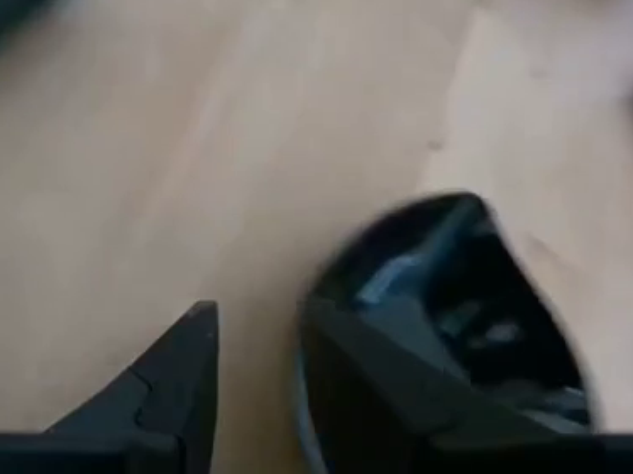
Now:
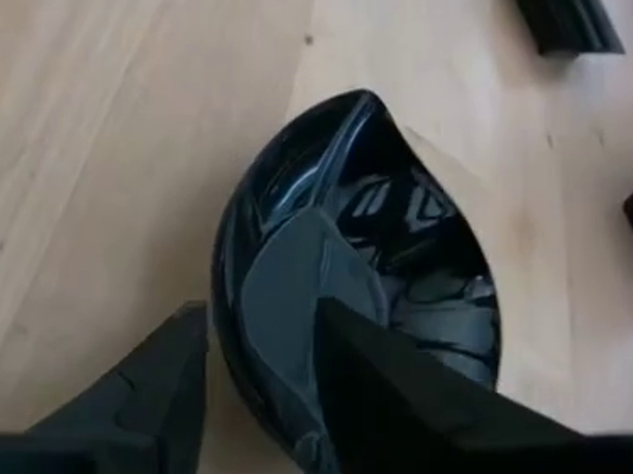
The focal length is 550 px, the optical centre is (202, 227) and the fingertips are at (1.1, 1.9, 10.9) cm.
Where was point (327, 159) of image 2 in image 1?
[424, 254]
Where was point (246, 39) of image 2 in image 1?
[375, 143]
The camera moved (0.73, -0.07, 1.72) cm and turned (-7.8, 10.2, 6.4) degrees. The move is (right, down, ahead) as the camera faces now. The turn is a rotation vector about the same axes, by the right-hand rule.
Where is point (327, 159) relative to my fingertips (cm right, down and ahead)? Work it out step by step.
Match in image 1: (424, 254)
Lens distortion: too large to triangulate
Estimated depth ~ 12.4 cm
Right of the camera = (x - centre x) * depth / focal length = (327 - 202) * 12.4 / 550 = 2.8 cm
Down from the camera = (y - centre y) * depth / focal length = (159 - 227) * 12.4 / 550 = -1.5 cm
From the fingertips = (right, down, depth) - fingertips = (2.8, -1.5, 12.4) - (1.1, 1.9, 10.9) = (1.7, -3.4, 1.5) cm
Would closing now pinch that exact spot? no
